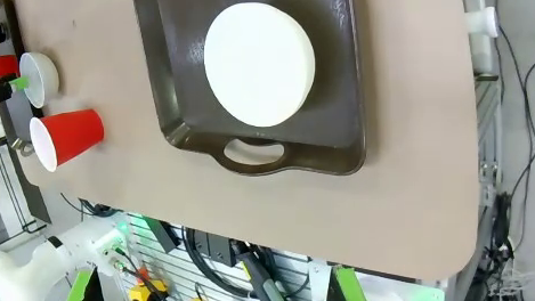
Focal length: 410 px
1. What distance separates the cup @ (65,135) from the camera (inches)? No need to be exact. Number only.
26
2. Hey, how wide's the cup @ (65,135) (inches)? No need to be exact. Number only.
3
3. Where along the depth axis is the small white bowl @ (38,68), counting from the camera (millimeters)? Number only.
716
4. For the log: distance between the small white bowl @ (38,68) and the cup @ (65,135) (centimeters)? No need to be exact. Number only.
16
